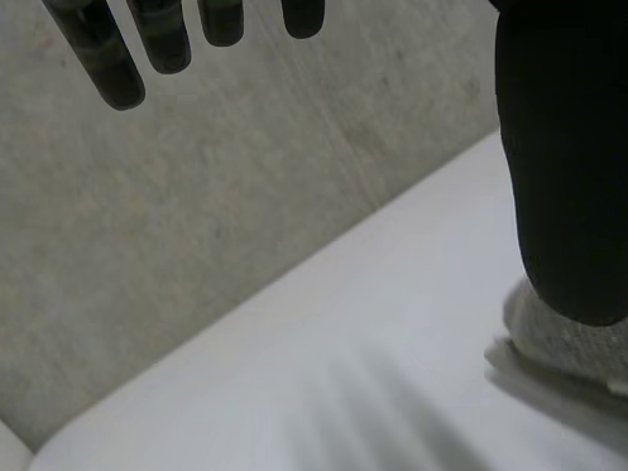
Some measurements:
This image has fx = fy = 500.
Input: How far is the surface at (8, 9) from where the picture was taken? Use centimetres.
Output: Approx. 55.9 centimetres.
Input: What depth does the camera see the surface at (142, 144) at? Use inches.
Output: Approx. 24.5 inches.
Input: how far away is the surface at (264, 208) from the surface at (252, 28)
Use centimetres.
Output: Approx. 23.5 centimetres.
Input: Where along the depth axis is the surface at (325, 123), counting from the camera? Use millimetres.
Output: Approx. 672 millimetres.
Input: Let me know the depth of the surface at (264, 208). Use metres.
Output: Approx. 0.675 metres.
